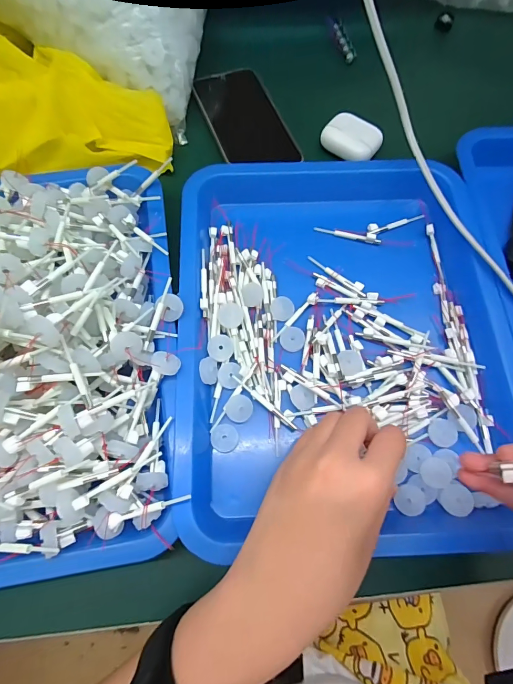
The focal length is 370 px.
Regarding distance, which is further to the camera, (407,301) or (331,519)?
(407,301)

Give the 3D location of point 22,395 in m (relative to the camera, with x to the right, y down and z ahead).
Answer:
(-0.164, 0.038, 0.261)

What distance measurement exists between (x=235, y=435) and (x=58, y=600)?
0.801 ft

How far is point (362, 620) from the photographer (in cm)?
38.5

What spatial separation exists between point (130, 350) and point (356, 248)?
0.23 meters

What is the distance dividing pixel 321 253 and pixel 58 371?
0.791 ft

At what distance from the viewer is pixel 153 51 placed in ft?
1.16

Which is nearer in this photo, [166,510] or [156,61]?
[166,510]

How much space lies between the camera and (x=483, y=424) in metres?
0.29

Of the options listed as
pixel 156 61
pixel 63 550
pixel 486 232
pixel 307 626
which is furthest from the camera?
pixel 156 61

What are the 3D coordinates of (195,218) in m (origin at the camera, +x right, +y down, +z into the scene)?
(-0.054, -0.110, 0.330)

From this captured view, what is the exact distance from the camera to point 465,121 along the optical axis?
0.58m

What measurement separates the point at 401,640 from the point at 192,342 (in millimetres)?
369

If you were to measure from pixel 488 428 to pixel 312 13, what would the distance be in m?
0.52

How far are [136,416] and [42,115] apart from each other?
11.76 inches

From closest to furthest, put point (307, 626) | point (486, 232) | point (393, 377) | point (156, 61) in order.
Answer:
point (307, 626) < point (393, 377) < point (486, 232) < point (156, 61)

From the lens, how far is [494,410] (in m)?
0.29

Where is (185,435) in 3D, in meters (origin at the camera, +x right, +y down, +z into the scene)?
(-0.050, 0.066, 0.261)

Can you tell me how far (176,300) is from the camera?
0.939 feet

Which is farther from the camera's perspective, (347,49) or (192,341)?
(347,49)

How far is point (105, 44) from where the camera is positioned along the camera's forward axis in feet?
1.15

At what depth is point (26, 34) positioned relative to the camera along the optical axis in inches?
14.41

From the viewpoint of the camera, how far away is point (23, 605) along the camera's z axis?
12.70 inches
